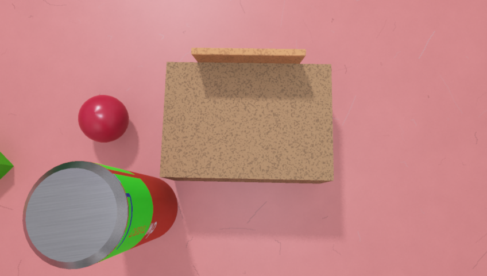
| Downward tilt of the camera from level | 80° |
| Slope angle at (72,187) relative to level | 0° |
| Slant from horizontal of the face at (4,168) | 90° |
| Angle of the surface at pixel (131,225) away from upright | 0° |
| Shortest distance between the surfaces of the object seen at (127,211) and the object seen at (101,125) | 35 millimetres |
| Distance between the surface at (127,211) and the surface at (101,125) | 126 millimetres |
